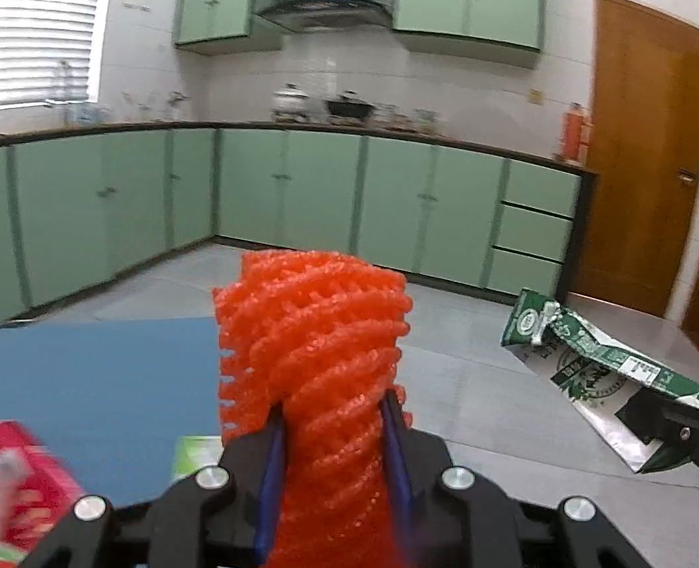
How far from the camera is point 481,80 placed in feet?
7.436

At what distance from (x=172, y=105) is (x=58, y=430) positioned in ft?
9.284

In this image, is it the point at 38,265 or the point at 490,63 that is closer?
the point at 38,265

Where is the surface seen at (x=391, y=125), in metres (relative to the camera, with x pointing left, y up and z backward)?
(-0.236, 0.880, -2.136)

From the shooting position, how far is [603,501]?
0.830 m

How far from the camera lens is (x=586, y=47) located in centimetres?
196.2

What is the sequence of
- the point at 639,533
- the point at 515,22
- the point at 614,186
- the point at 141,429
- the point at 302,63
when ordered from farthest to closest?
the point at 302,63
the point at 614,186
the point at 515,22
the point at 639,533
the point at 141,429

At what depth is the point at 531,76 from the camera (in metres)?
2.155

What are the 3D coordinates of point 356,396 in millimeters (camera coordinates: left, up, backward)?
(-2, -28, -100)

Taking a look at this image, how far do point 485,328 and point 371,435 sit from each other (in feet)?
5.908

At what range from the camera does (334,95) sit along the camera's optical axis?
2591 millimetres

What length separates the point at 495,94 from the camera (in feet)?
7.440

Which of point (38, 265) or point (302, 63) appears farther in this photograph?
point (302, 63)

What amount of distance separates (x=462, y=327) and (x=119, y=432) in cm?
164.0

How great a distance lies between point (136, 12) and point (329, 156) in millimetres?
1674

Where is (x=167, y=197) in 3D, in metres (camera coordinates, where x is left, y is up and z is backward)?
(0.998, 0.487, -2.059)

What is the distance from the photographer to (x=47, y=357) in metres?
0.363

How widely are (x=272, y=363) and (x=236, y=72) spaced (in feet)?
10.612

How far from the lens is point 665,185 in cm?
203.7

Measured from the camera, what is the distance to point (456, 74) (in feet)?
7.562

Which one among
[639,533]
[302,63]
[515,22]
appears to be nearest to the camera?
[639,533]

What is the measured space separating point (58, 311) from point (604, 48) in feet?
11.140

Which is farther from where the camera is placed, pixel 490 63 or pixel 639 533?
pixel 490 63
